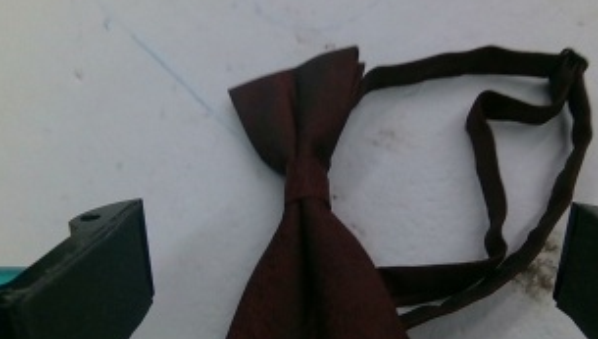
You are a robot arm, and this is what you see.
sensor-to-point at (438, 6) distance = 8.1 inches
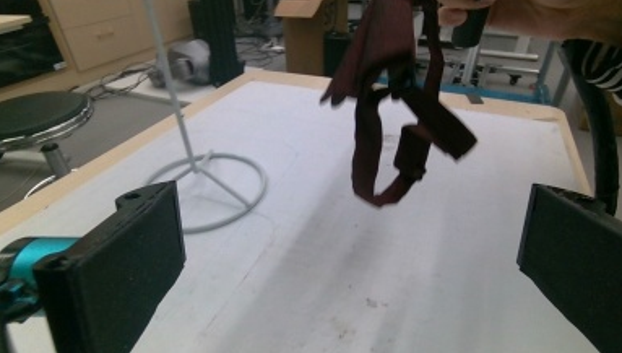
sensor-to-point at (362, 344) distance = 9.2 inches
